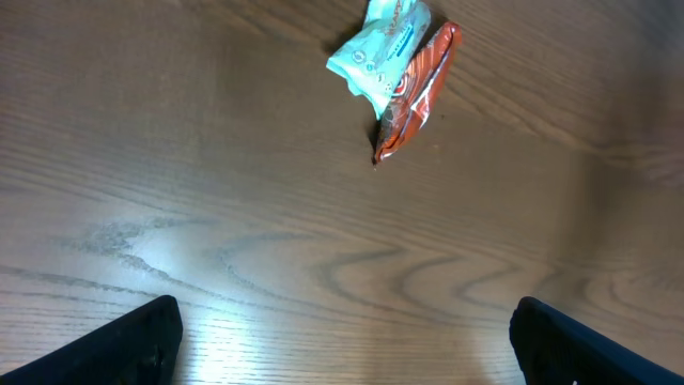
Query: State the distance between the gripper fingertips and the red wrapper located at (421, 83). Use centimeters. No need to be exact.
Result: 32 cm
